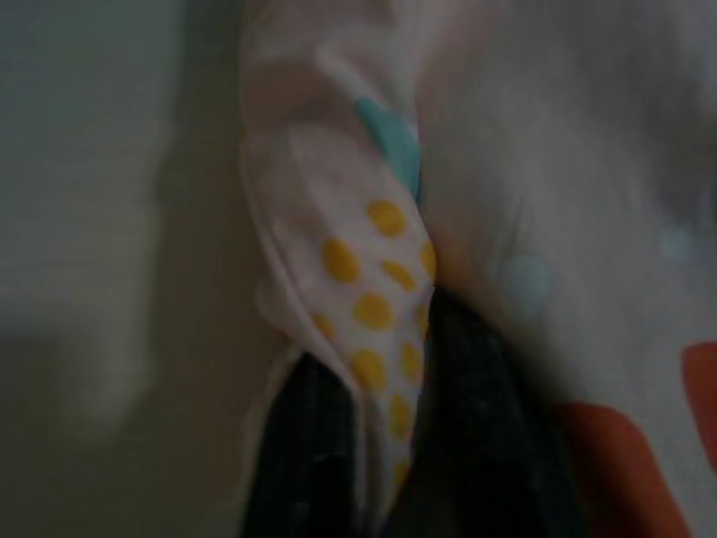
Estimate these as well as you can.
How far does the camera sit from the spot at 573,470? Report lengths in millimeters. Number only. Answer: 64
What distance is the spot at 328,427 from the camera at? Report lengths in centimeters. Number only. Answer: 6.4
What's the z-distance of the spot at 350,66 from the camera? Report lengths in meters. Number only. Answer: 0.097
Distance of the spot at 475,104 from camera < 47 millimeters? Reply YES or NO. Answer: NO
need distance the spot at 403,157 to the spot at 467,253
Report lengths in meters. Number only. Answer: 0.023
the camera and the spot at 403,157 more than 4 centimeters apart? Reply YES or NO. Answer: YES
